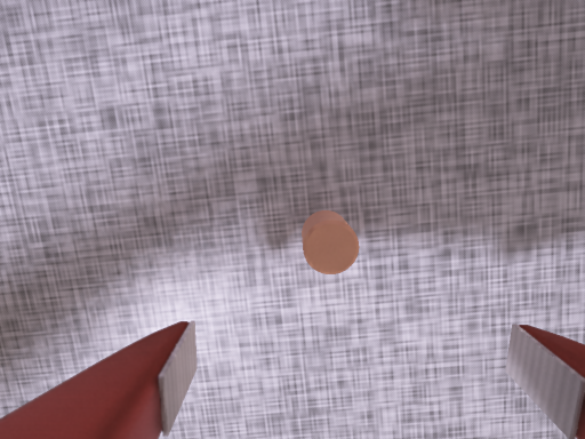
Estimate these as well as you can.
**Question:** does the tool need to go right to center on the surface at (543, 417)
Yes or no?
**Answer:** Yes.

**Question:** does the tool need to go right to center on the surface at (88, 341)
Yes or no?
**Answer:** No.

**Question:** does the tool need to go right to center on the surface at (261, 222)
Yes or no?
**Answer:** No.

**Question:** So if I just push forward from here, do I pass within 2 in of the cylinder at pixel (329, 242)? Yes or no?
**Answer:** Yes.

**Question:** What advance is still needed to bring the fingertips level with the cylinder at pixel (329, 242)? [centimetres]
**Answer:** Around 3.1 cm.

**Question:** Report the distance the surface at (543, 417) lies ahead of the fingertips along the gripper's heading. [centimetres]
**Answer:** Around 5.7 cm.

